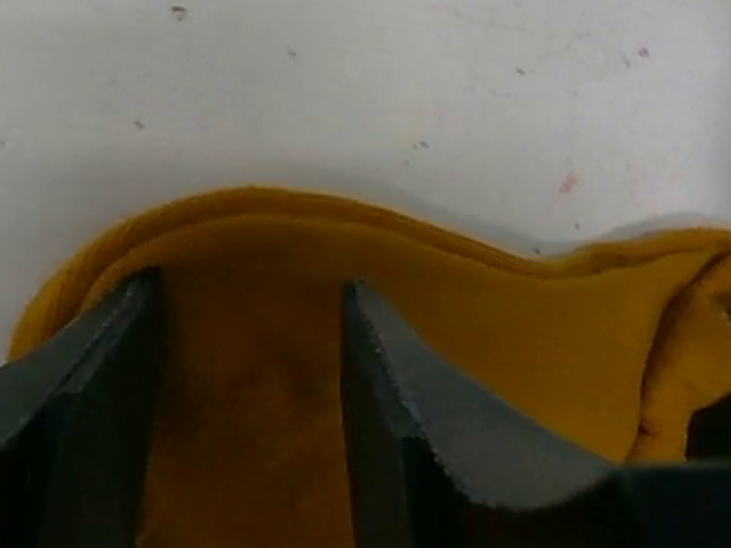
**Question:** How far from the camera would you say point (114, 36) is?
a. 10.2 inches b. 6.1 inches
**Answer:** b

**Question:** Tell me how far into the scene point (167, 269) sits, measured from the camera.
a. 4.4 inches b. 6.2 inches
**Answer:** b

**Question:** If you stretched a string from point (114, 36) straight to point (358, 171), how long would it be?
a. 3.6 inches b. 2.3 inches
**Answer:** b

